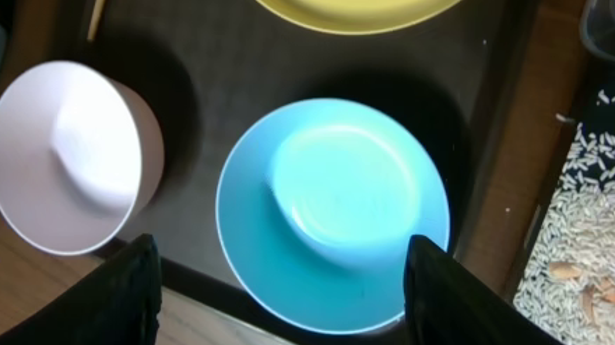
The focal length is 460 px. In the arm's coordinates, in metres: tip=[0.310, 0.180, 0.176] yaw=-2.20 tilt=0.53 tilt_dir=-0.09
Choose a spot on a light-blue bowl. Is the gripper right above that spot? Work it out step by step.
Light-blue bowl: at (331, 189)
Going straight down, the gripper lands at: (364, 177)
Error right in the image ≈ -0.020 m
Error up in the image ≈ -0.008 m
Image right, in the arm's axes = (cos(yaw), sin(yaw)) = (cos(-2.20), sin(-2.20)) = (-0.589, -0.808)
Image up, in the arm's axes = (-sin(yaw), cos(yaw)) = (0.808, -0.589)
Move = error right * image right + error up * image up = -0.020 * (-0.589, -0.808) + (-0.008) * (0.808, -0.589) = (0.005, 0.021) m
Goal = tip + move = (0.310, 0.180) + (0.005, 0.021) = (0.315, 0.201) m
Length of the move = sqrt(0.005^2 + 0.021^2) = 0.022 m
Lined up (within 0.02 m)? 0.022 >= 0.02, so no
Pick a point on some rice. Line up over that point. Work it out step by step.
Rice: at (605, 232)
Going straight down, the gripper lands at: (364, 177)
Error right in the image ≈ 0.123 m
Error up in the image ≈ -0.024 m
Image right, in the arm's axes = (cos(yaw), sin(yaw)) = (cos(-2.20), sin(-2.20)) = (-0.589, -0.808)
Image up, in the arm's axes = (-sin(yaw), cos(yaw)) = (0.808, -0.589)
Move = error right * image right + error up * image up = 0.123 * (-0.589, -0.808) + (-0.024) * (0.808, -0.589) = (-0.092, -0.085) m
Goal = tip + move = (0.310, 0.180) + (-0.092, -0.085) = (0.218, 0.095) m
Length of the move = sqrt((-0.092)^2 + (-0.085)^2) = 0.125 m
Already lined up (within 0.02 m)? 0.125 >= 0.02, so no
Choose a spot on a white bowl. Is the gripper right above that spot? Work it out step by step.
White bowl: at (74, 140)
Going straight down, the gripper lands at: (364, 177)
Error right in the image ≈ -0.207 m
Error up in the image ≈ 0.016 m
Image right, in the arm's axes = (cos(yaw), sin(yaw)) = (cos(-2.20), sin(-2.20)) = (-0.589, -0.808)
Image up, in the arm's axes = (-sin(yaw), cos(yaw)) = (0.808, -0.589)
Move = error right * image right + error up * image up = -0.207 * (-0.589, -0.808) + 0.016 * (0.808, -0.589) = (0.135, 0.158) m
Goal = tip + move = (0.310, 0.180) + (0.135, 0.158) = (0.445, 0.338) m
Length of the move = sqrt(0.135^2 + 0.158^2) = 0.208 m
Lined up (within 0.02 m)? 0.208 >= 0.02, so no
